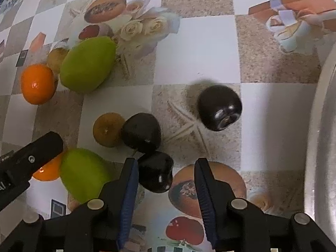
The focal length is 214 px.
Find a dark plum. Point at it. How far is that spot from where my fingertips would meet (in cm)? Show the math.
Where the fingertips would meet: at (165, 168), depth ≈ 12.9 cm
Dark plum: at (155, 171), depth ≈ 12.8 cm
Forward = object depth − fingertip depth = 12.8 − 12.9 = -0.1 cm
Right of the fingertips ≈ -0.6 cm
Down from the fingertips ≈ 0.1 cm
Distance = √(forward² + right² + down²) = √((-0.1)² + (-0.6)² + 0.1²) = 0.6 cm
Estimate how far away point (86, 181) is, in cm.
12.8
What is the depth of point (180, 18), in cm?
17.4
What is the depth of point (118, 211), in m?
0.073
